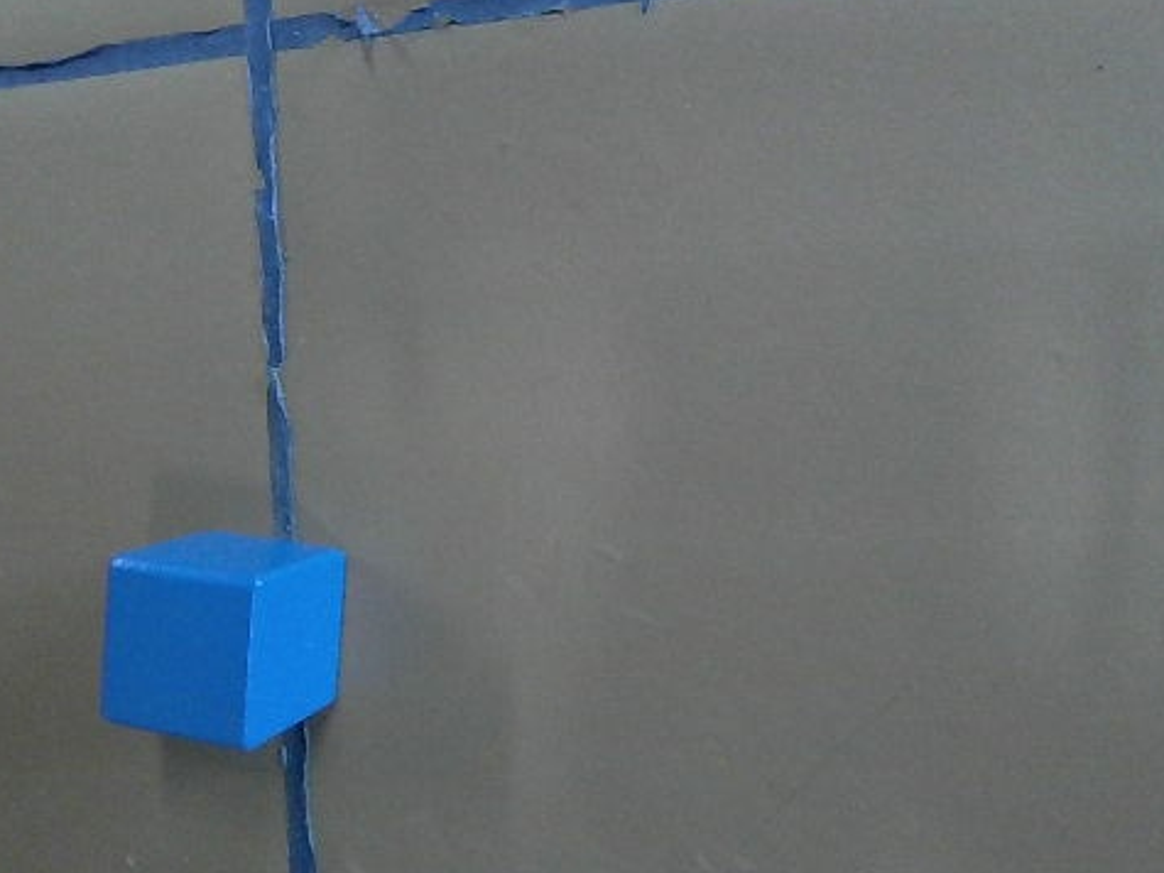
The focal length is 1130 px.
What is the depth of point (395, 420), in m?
0.35
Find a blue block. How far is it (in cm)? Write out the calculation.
Location: (221, 621)
Opposite edges: (105, 633), (340, 647)
Span in pixels = sqrt((340 - 105)^2 + (647 - 633)^2) = 235 px
Real span: about 6.8 cm
Distance = focal length * real span / span in pixels = 1130 * 6.8 / 235 = 32.7 cm
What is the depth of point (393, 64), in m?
0.35
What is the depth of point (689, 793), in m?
0.33
